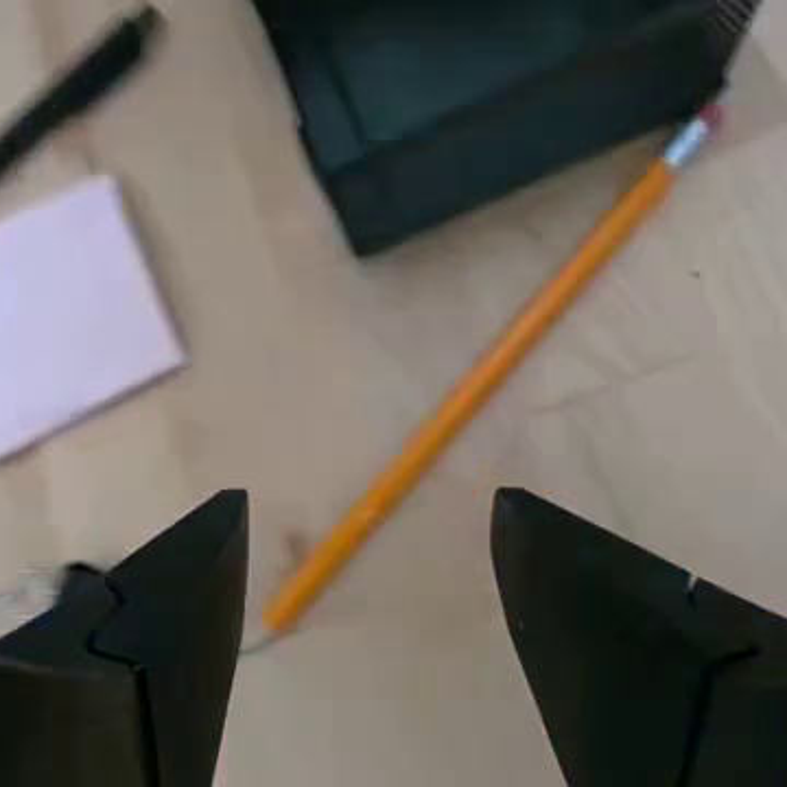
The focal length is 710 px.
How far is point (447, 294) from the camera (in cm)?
19.8
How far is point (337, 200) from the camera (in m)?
0.173
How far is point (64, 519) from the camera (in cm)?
22.2
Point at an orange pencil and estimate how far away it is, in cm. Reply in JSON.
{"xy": [479, 383], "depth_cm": 18.8}
